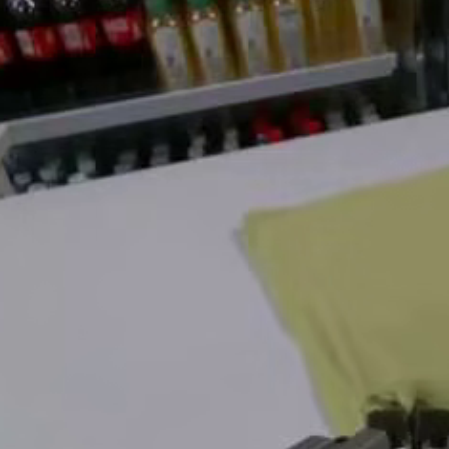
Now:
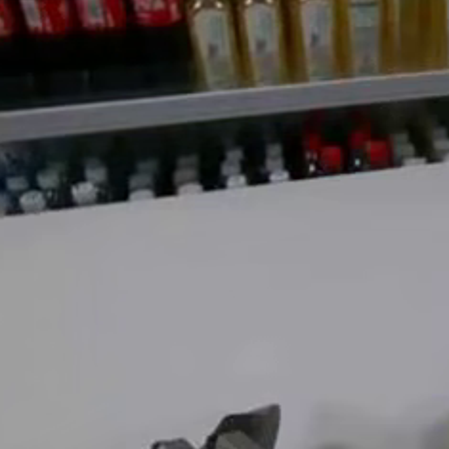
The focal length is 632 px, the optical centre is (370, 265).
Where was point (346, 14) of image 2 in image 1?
[275, 21]
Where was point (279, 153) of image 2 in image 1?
[235, 136]
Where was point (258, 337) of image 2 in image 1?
[188, 241]
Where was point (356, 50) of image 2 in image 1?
[286, 49]
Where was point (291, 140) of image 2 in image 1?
[244, 124]
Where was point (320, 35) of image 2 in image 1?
[255, 40]
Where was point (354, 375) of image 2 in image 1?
[237, 253]
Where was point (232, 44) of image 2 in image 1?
[185, 54]
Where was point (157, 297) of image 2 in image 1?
[131, 227]
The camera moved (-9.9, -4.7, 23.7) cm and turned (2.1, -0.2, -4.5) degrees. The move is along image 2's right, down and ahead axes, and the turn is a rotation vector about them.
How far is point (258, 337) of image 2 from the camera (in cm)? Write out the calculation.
In image 1: (188, 241)
Lens distortion: small
Corrected for the turn = (188, 241) rotated by (-2.1, 0.2, 4.5) degrees = (192, 250)
Parallax in y = 250 − 337 = -87 px
Pixels from centre = 250 − 265 = -15 px
Depth = (focal length × move down − pixels from centre × move ahead) / parallax = (632 × (-4.7) − (-15) × 23.7) / (-87) = (-2970.4 − (-355.5)) / (-87) = -2614.9 / (-87) = 30.1 cm
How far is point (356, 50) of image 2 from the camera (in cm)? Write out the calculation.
In image 1: (286, 49)
Lens distortion: small
Corrected for the turn = (286, 49) rotated by (-2.1, 0.2, 4.5) degrees = (305, 69)
Parallax in x = 305 − 356 = -51 px
Pixels from centre = 305 − 370 = -65 px
Depth = (focal length × move right − pixels from centre × move ahead) / parallax = (632 × (-9.9) − (-65) × 23.7) / (-51) = (-6256.8 − (-1540.5)) / (-51) = -4716.3 / (-51) = 92.5 cm
